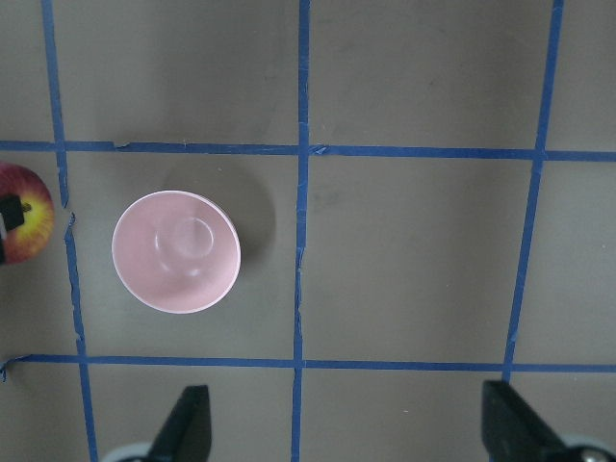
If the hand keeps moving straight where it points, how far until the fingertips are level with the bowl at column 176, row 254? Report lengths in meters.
approx. 0.31 metres
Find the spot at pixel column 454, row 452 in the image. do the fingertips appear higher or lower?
higher
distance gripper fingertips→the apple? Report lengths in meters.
approx. 0.31 metres
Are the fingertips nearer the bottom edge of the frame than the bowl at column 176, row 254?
yes
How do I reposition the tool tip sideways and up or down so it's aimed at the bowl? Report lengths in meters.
left 0.15 metres; up 0.00 metres
